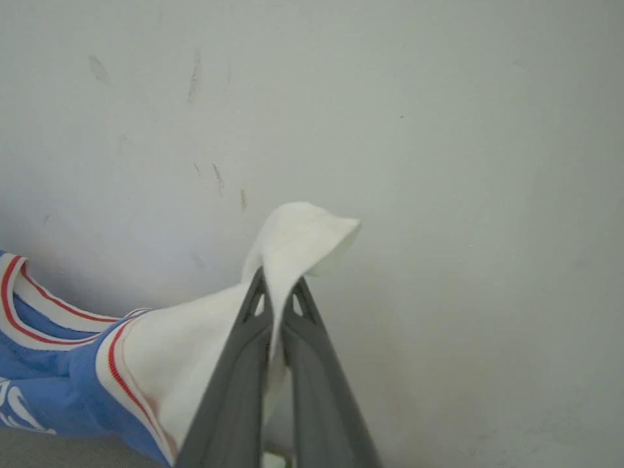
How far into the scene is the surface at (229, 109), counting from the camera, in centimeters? 16.6 cm or so.
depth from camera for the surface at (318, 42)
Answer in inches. Looks like 5.7 in.
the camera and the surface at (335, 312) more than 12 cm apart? Yes
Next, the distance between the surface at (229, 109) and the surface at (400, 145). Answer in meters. Best guess: 0.090 m.
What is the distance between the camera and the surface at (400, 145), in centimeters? Around 16.3 cm.
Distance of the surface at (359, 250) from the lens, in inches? Looks like 7.9 in.
